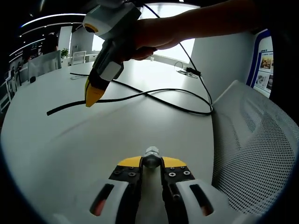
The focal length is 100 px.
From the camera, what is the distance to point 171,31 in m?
0.104

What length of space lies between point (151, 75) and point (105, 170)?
1.906 feet

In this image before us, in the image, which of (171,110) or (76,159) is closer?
(76,159)

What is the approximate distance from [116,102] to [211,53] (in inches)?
97.47

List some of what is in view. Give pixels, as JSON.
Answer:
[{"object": "cable gland", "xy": [150, 156]}]

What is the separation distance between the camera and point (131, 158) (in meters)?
0.100

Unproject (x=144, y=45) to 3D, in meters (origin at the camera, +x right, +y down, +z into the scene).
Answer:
(-0.010, -0.097, 0.118)

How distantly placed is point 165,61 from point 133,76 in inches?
90.10

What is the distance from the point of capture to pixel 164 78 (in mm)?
595

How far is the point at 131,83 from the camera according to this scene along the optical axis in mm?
385

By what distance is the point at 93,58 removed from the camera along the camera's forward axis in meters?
2.656

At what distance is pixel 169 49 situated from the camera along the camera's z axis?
222.1cm

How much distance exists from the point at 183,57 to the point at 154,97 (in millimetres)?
2454

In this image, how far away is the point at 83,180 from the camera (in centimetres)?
7.9

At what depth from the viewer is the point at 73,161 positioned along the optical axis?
9.3 centimetres

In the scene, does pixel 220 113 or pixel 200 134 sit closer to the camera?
pixel 200 134

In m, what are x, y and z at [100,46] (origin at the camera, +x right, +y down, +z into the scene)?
(-2.145, -2.833, 3.085)

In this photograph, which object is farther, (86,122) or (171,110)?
(171,110)
